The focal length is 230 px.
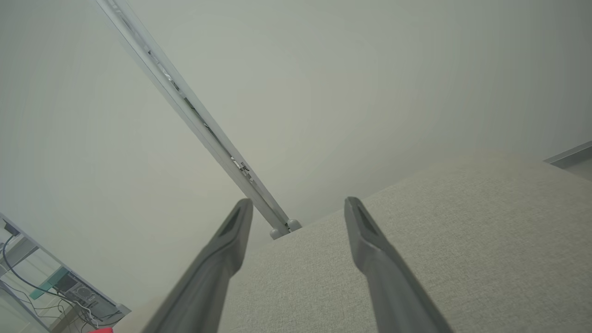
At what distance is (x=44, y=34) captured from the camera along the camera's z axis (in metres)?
0.577

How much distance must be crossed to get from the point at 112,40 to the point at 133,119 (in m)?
0.206

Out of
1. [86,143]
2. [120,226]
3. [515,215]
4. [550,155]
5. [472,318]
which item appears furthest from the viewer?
[120,226]

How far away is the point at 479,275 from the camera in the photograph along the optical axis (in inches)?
8.70

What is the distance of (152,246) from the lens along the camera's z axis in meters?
0.910

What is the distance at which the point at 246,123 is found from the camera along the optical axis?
0.660 meters

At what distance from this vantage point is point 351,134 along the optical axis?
648 millimetres

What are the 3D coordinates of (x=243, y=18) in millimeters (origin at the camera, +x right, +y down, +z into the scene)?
(-121, -398, 539)

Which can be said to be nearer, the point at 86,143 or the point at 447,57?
the point at 447,57

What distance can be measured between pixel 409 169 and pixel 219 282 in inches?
28.12

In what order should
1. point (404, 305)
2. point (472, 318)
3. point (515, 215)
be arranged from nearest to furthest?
1. point (404, 305)
2. point (472, 318)
3. point (515, 215)

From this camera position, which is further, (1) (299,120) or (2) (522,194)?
(1) (299,120)

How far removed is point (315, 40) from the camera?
549mm

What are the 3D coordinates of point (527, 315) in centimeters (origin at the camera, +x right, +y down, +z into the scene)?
(19.0, 10.6, 17.6)

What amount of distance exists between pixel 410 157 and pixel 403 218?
0.389m

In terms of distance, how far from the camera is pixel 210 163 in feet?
2.362

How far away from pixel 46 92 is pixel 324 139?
0.843m

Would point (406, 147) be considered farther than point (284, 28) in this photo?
Yes

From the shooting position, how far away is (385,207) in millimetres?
390

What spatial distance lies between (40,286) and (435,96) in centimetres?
234.2

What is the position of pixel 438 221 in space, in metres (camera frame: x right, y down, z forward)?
(0.192, 0.049, 0.303)

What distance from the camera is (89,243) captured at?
93.2cm

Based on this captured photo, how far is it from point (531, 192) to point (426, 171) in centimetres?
16.8
